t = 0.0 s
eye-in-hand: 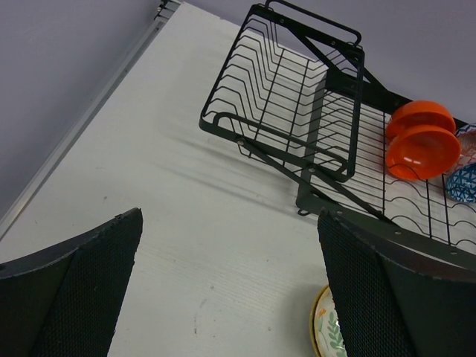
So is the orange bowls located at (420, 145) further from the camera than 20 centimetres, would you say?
Yep.

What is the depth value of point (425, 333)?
6.1 centimetres.

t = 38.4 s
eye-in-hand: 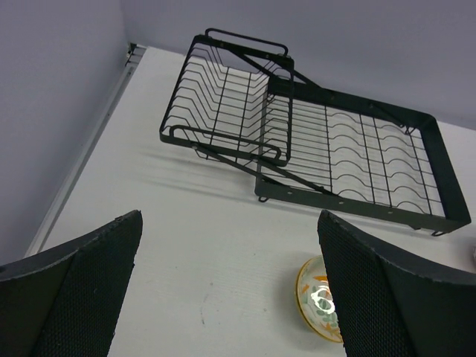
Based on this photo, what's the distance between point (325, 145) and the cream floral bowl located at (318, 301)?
33.2 centimetres.

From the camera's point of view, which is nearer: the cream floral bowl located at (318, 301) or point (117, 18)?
The cream floral bowl located at (318, 301).

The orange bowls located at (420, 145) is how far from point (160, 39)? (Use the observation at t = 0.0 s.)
52.4 centimetres.

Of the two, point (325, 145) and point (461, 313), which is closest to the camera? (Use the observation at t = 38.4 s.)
Point (461, 313).

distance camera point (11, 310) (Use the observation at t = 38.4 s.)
7.0 centimetres.

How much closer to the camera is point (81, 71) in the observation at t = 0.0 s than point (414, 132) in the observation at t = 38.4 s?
25.7 centimetres.

